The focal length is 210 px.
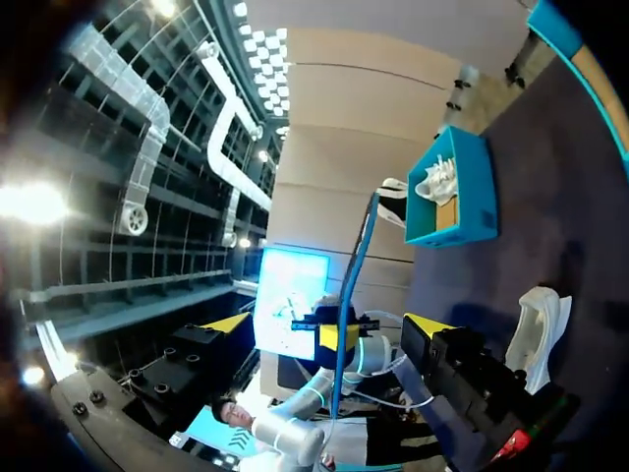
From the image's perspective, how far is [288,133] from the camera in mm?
2181

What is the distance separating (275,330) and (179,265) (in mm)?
4408

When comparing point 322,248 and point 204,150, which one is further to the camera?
point 204,150

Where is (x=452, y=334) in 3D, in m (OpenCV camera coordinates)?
(0.056, 0.042, 0.075)

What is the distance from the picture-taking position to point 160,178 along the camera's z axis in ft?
11.087

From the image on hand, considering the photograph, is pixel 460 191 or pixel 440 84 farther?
pixel 440 84

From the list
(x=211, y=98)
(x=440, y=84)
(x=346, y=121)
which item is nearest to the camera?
(x=440, y=84)

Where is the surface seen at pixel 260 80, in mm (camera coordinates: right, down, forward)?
(-1855, -4433, 4169)

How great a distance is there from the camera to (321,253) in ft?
6.953

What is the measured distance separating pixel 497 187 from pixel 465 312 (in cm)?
37.0

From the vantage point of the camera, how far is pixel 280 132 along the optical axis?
5655 millimetres

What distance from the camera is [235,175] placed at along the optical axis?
487.1 centimetres

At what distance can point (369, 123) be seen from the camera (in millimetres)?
2106

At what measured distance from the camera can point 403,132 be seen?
2140 millimetres

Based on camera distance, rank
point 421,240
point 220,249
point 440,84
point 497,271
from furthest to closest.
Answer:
point 220,249 → point 440,84 → point 421,240 → point 497,271

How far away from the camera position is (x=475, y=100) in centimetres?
126.1

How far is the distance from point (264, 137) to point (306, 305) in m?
5.758

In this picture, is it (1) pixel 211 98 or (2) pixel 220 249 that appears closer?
(1) pixel 211 98

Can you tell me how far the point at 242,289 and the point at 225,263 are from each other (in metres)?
1.018

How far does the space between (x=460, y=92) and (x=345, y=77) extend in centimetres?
128.4

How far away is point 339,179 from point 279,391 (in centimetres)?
291.7

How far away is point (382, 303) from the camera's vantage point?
2.057m

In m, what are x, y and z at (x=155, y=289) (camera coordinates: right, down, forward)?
(-4.232, 1.167, 3.658)
